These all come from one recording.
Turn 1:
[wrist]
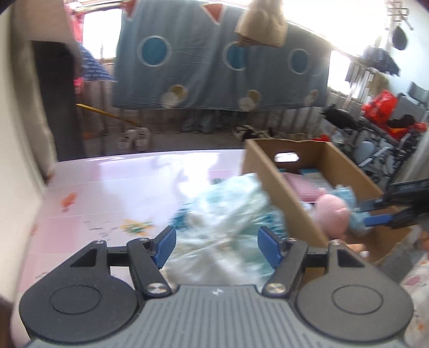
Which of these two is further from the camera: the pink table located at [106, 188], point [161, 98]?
Point [161, 98].
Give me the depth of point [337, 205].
390 mm.
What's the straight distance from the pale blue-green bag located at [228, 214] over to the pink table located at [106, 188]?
323 mm.
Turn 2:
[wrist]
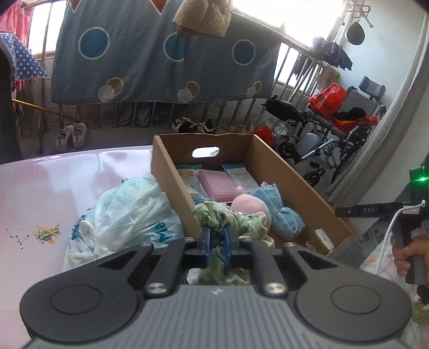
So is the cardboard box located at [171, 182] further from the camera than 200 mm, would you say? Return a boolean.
True
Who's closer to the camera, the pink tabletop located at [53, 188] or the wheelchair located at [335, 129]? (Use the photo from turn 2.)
The pink tabletop.
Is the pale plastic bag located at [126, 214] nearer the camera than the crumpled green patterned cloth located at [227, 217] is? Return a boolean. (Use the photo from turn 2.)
False
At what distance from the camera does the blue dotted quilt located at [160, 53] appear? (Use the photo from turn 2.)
1126 mm.
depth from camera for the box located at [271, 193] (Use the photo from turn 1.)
374 mm.
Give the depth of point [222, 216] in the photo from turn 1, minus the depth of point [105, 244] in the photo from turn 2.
73 mm.
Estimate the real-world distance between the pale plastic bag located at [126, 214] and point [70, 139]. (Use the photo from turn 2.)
1235 mm.
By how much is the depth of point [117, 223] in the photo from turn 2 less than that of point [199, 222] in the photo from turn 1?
72 mm.
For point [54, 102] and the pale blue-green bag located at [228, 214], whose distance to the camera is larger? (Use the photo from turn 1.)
Point [54, 102].
